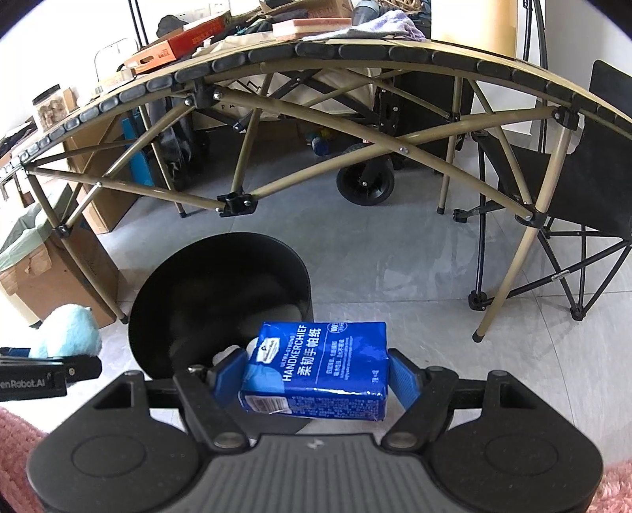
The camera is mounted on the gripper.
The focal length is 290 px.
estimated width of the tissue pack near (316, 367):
6.3 centimeters
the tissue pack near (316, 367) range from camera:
12.4 centimeters
